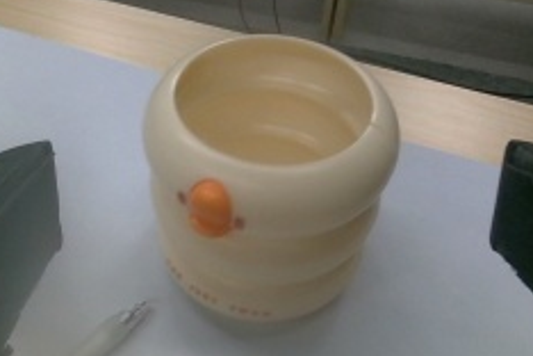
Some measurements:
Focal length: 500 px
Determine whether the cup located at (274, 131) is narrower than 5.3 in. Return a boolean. true
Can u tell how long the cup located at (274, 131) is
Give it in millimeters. 125 mm
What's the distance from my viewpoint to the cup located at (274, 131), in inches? 9.3 in
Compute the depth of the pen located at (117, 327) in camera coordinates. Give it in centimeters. 21.9 cm
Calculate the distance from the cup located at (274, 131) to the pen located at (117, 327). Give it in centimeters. 11.4 cm
